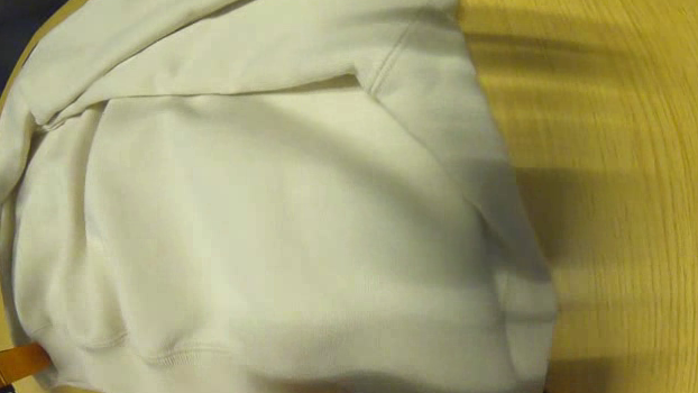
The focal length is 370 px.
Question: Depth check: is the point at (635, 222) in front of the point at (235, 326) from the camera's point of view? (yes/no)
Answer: yes

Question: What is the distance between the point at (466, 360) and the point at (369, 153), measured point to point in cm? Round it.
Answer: 10

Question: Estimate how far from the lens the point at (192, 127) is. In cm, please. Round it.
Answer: 16

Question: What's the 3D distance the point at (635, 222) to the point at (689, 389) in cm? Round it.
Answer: 10

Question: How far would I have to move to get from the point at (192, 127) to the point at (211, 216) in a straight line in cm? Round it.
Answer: 5

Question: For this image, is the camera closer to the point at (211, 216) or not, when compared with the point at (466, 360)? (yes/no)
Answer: no

